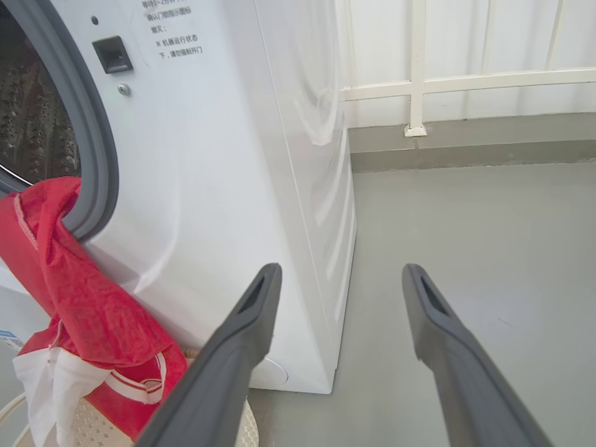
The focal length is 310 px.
which is deeper the surface at (531, 158) or the surface at (91, 258)
A) the surface at (531, 158) B) the surface at (91, 258)
A) the surface at (531, 158)
What's the distance from my viewpoint to the surface at (41, 354)?
A) 22.4 in B) 13.5 in
B) 13.5 in
Q: distance between the surface at (91, 258) and the surface at (147, 253)?
A) 7.0 in B) 14.4 in C) 3.4 in
C) 3.4 in
How far is the surface at (41, 354) to the surface at (531, 158)?
A) 42.1 in B) 172.0 in C) 85.1 in
A) 42.1 in
Which lies at a shorter distance from the camera: the surface at (13, 69) or the surface at (133, 315)?
A) the surface at (13, 69) B) the surface at (133, 315)
B) the surface at (133, 315)
How far is it from the surface at (223, 285) over to the surface at (13, 69)?
A) 10.6 in B) 45.6 in C) 94.8 in D) 22.0 in
D) 22.0 in
